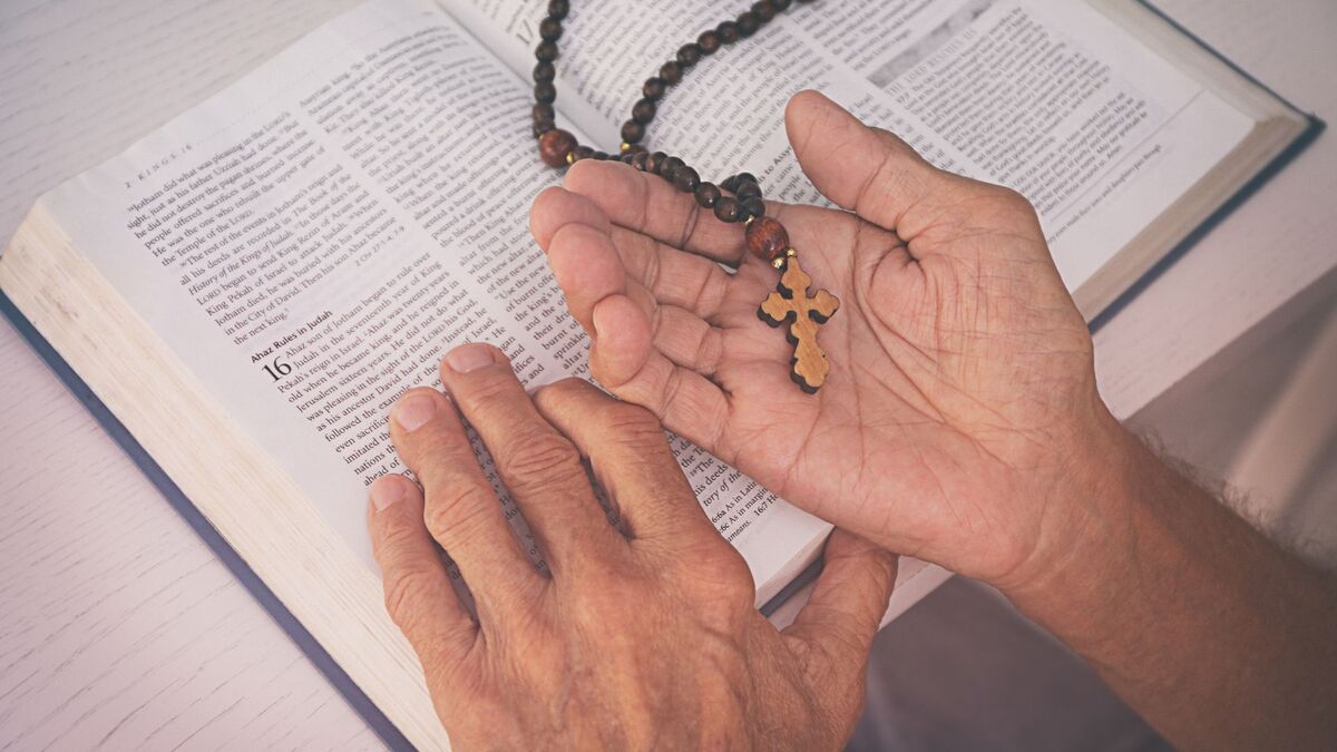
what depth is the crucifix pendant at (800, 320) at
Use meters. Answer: Roughly 0.294 meters.
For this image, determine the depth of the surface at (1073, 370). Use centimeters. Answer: Roughly 30.1 centimeters.
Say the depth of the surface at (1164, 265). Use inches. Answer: Roughly 13.6 inches.
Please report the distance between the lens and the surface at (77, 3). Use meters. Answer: Roughly 0.370 meters.
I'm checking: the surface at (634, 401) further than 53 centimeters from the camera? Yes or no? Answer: No.
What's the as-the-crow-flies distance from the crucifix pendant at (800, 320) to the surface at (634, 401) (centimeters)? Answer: Roughly 5.3 centimeters.
